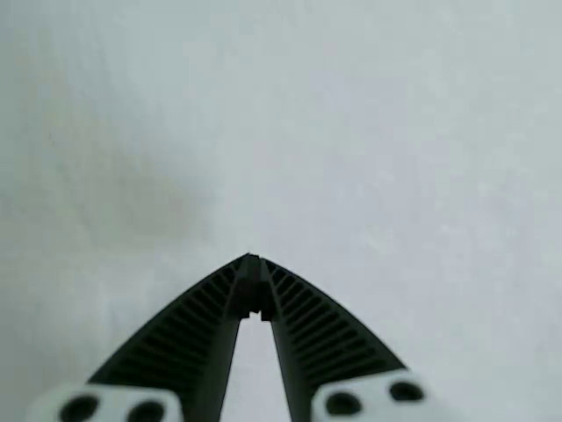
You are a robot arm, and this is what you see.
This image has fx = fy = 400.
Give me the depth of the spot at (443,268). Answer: Looks like 16.5 centimetres.
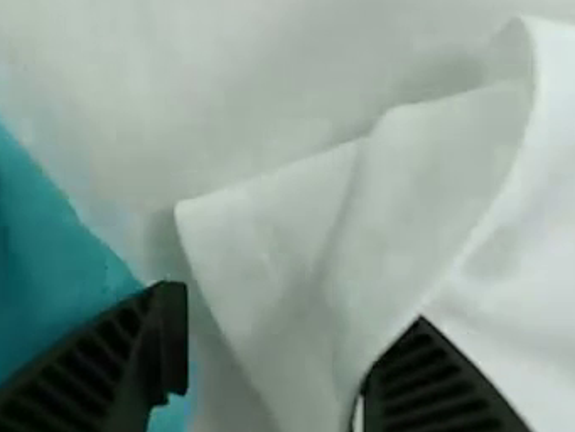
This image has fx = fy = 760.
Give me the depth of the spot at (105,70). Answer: Looks like 13.4 centimetres.
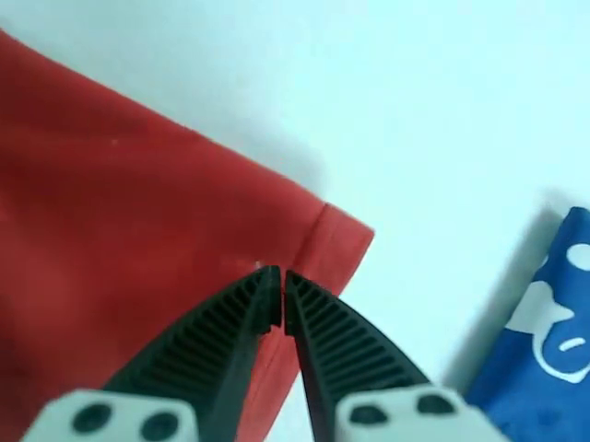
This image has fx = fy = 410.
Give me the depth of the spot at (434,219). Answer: Looks like 16.9 centimetres.
